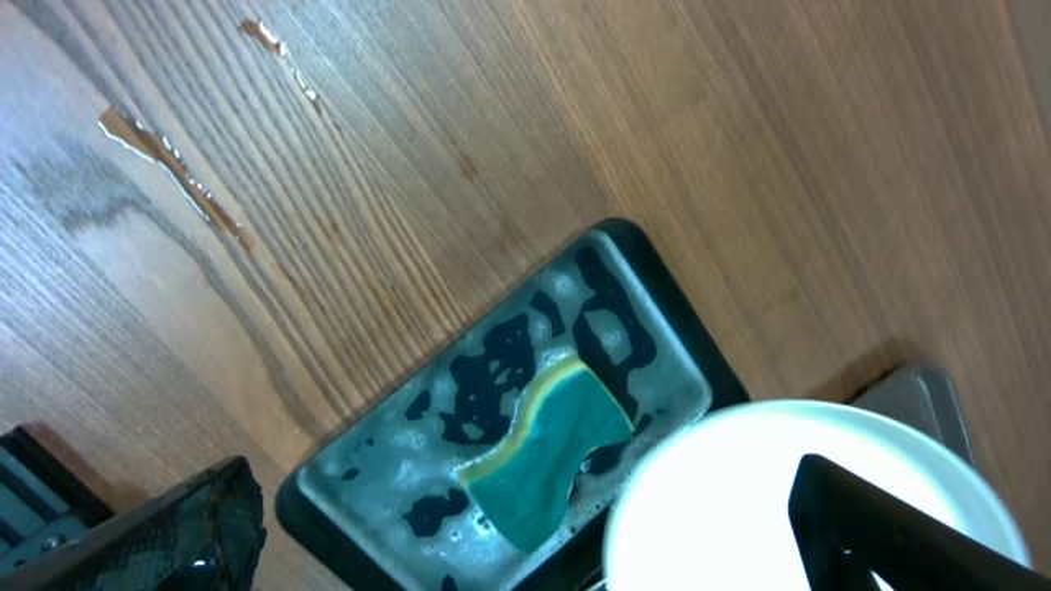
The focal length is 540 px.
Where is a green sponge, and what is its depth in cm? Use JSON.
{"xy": [570, 419], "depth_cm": 36.8}
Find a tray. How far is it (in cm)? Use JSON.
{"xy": [378, 509], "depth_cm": 34.5}
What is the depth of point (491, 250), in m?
0.343
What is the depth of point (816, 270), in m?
0.416
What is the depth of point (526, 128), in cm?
33.8
